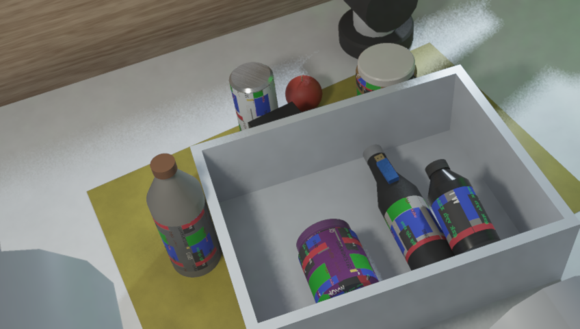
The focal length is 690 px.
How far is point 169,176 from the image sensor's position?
2.672ft

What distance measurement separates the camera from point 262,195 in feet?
3.343

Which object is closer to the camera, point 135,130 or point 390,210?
point 390,210

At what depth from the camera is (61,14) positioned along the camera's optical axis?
3.917ft

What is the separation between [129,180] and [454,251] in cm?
50.8

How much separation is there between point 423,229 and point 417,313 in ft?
0.359

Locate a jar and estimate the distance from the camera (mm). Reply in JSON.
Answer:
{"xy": [333, 260], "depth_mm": 838}

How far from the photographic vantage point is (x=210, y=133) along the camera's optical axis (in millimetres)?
1118

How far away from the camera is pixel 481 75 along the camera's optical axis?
1.142 meters

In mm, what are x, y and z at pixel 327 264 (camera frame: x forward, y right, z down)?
(838, 45, 121)

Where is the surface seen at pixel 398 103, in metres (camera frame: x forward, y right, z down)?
(0.987, 0.155, -0.086)

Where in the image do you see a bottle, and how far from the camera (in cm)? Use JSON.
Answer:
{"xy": [458, 210], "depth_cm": 84.3}

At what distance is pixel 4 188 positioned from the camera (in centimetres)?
108.4

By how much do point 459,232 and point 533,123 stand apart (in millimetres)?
320

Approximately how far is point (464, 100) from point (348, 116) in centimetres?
16.6

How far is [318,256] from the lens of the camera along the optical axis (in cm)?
85.0

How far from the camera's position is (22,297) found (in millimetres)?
245

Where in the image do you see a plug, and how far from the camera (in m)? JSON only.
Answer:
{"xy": [386, 168], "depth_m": 0.947}

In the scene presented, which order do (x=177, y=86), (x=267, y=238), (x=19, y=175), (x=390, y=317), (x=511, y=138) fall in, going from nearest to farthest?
(x=390, y=317) → (x=511, y=138) → (x=267, y=238) → (x=19, y=175) → (x=177, y=86)

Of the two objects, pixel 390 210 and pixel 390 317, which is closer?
pixel 390 317
